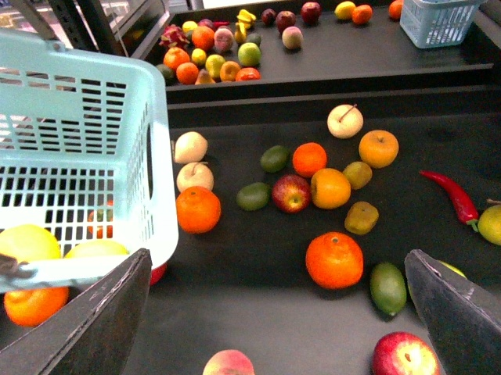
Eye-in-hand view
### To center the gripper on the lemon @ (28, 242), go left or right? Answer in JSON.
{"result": "left"}

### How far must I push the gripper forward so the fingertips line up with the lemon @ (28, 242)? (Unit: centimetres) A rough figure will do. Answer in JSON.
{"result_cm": 23}

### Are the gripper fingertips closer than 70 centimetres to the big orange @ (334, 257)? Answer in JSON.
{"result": true}

